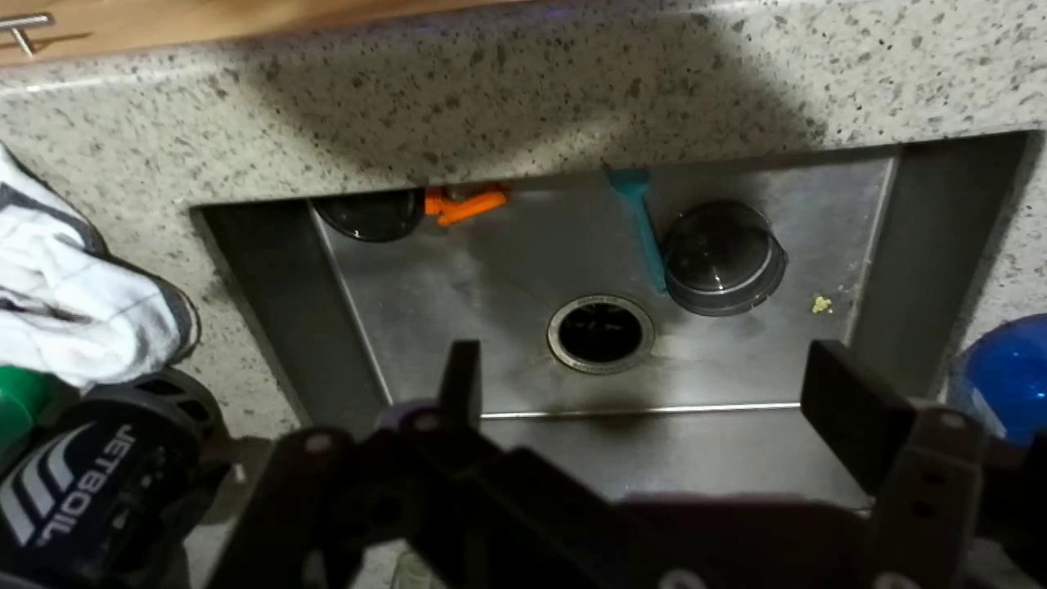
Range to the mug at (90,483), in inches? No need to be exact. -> 16 inches
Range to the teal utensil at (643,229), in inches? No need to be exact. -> 22 inches
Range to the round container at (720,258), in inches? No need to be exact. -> 22 inches
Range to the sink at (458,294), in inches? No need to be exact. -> 25 inches
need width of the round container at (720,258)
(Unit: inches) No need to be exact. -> 4 inches
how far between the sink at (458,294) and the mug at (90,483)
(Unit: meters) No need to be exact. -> 0.34 meters
